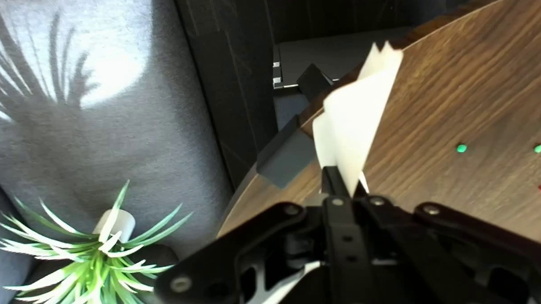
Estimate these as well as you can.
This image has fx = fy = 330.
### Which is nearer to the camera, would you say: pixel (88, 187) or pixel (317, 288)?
Pretty sure it's pixel (317, 288).

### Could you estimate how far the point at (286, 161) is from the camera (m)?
About 0.253 m from the camera.

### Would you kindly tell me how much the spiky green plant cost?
I'm sorry, but the photo can't show what the plant cost.

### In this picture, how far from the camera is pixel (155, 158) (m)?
Around 0.966 m.

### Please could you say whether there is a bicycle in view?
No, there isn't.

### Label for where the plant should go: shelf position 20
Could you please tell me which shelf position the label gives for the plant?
Shelf position 20

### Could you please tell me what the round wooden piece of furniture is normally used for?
Putting things on

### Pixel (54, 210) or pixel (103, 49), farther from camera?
Farther: pixel (54, 210)

